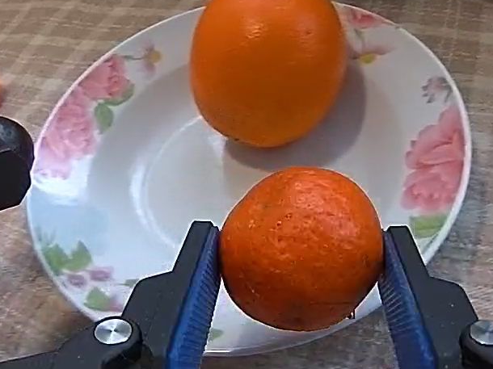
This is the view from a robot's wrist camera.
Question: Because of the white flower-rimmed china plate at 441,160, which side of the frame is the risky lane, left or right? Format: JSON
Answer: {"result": "right"}

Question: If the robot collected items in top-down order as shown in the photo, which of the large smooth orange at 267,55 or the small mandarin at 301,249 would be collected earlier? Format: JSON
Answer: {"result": "the large smooth orange"}

